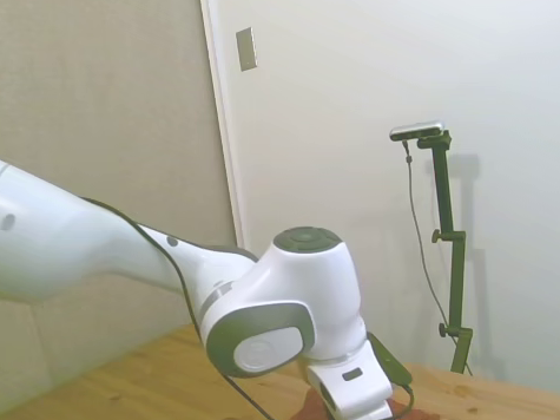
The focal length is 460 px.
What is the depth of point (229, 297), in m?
0.466
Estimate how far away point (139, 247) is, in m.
0.498
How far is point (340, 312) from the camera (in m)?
0.475
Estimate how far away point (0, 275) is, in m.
0.357
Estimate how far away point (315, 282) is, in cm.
45.7
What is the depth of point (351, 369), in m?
0.500
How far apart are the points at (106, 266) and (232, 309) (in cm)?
13.8
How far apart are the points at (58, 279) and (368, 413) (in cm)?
33.1
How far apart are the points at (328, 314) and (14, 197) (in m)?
0.299
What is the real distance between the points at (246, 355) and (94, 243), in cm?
17.6
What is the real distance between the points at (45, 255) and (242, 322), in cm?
18.1
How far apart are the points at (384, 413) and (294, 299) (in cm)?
15.9
